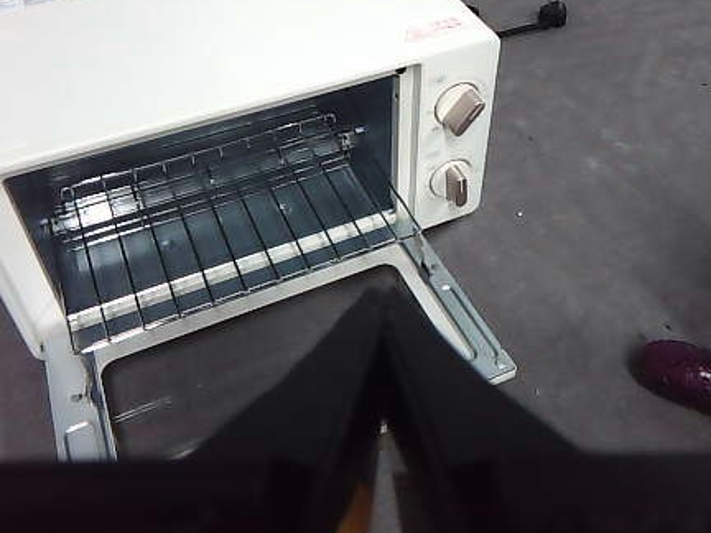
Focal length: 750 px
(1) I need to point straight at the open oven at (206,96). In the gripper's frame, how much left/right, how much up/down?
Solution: Move the gripper 11.0 centimetres to the left and 5.4 centimetres down.
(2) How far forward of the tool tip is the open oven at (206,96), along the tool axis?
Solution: That'd be 34.6 centimetres.
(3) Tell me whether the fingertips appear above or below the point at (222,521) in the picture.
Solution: In the picture, the fingertips are above the point at (222,521).
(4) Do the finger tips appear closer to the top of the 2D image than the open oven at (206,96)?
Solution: No.
